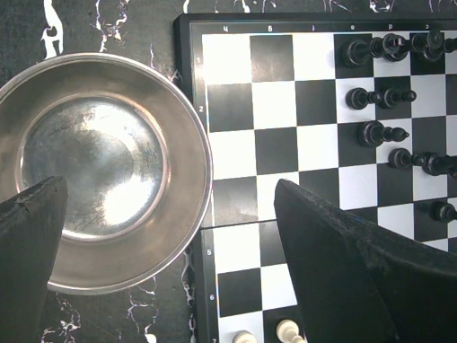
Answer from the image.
Suppose a fan blew on the steel bowl at (88, 121) from the side that faces the centre of the picture. Which way would it get pushed, right or left? Format: JSON
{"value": "left"}
If you kept only the pixel columns with index below width / 2, would the steel bowl at (88, 121) still be visible? Format: JSON
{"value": "yes"}
